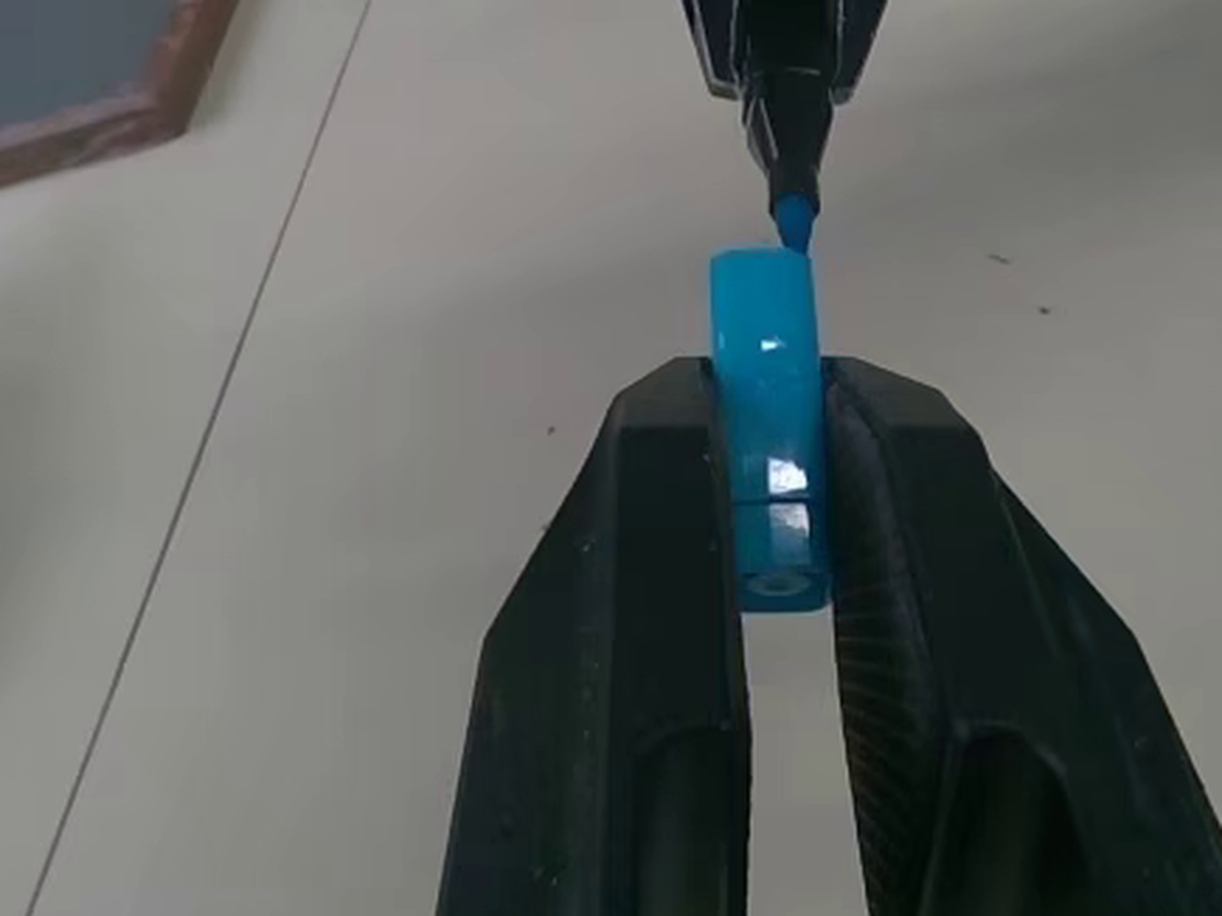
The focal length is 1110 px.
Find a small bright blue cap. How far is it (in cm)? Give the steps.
Position in the image: (771, 386)
Edges: (756, 247), (788, 611)
Span in pixels = √((788 − 756)² + (611 − 247)²) = 365 px
True span ≈ 3.2 cm
Distance = focal length × true span ÷ span in pixels = 1110 × 3.2 ÷ 365 = 9.7 cm
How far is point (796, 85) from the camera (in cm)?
12.2
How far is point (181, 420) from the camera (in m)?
0.296
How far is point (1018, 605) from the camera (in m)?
0.067
